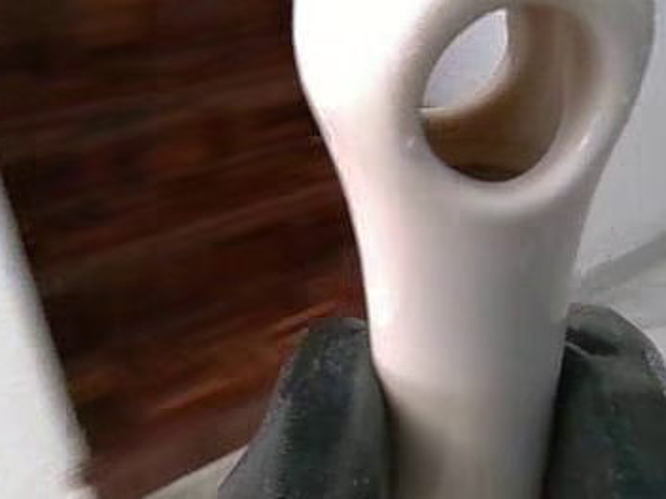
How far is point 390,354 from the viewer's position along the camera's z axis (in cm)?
7.8

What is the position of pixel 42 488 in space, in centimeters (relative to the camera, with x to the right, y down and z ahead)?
(-35.8, 29.7, 96.8)

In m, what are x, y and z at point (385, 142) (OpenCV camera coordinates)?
(0.004, -0.009, 0.064)

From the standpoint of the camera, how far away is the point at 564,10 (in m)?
0.062

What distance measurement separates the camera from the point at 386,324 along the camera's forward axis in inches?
3.00

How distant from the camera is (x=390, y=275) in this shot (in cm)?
7.2

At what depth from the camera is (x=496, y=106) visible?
0.067m

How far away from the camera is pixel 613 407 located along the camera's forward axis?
0.080m

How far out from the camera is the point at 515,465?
0.082 m

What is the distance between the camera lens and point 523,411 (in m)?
0.076

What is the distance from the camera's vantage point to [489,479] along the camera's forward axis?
0.081 metres

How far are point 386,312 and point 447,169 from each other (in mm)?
18

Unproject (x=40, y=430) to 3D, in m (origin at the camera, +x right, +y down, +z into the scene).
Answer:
(-0.349, 0.218, 0.945)
